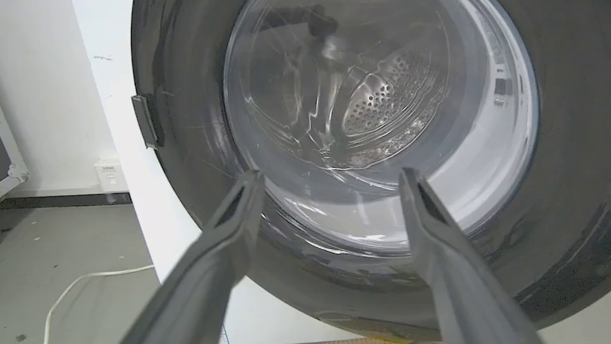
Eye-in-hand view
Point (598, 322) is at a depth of 24.0 in.
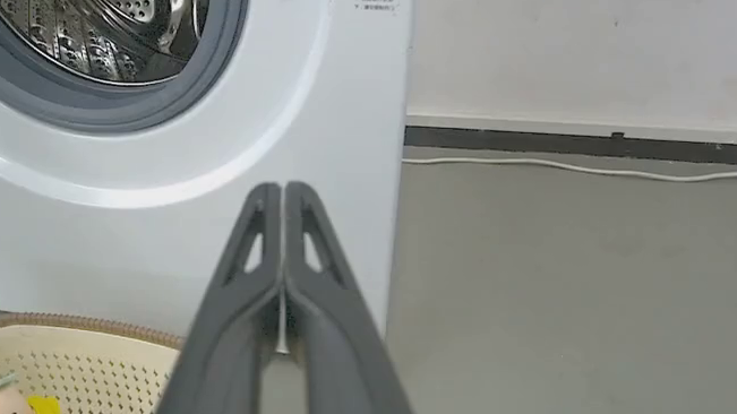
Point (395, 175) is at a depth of 19.9 in.
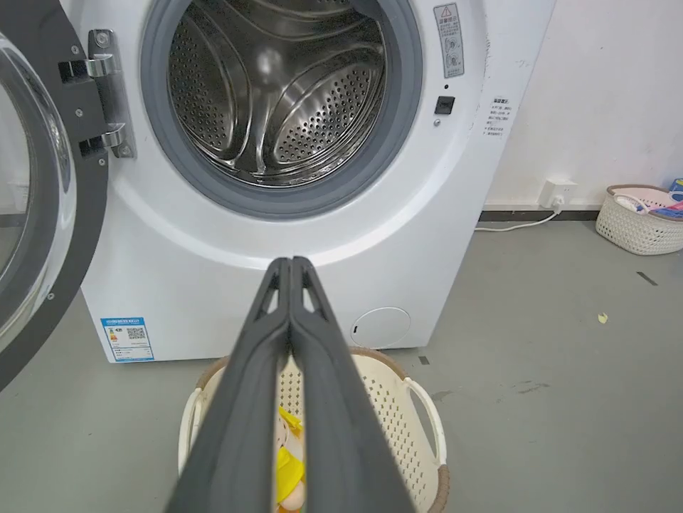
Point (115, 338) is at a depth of 21.6 in.
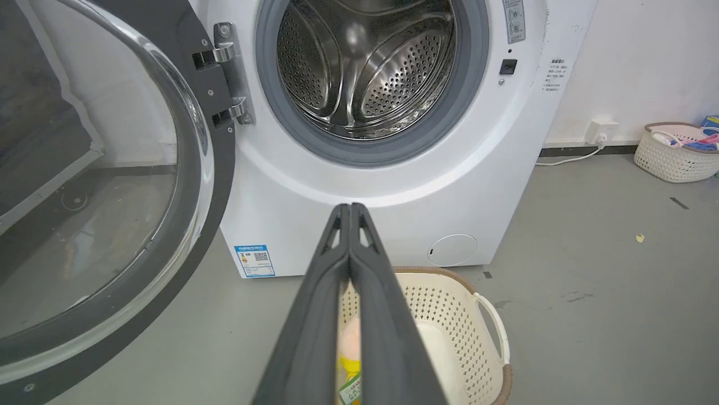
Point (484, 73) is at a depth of 16.5 in.
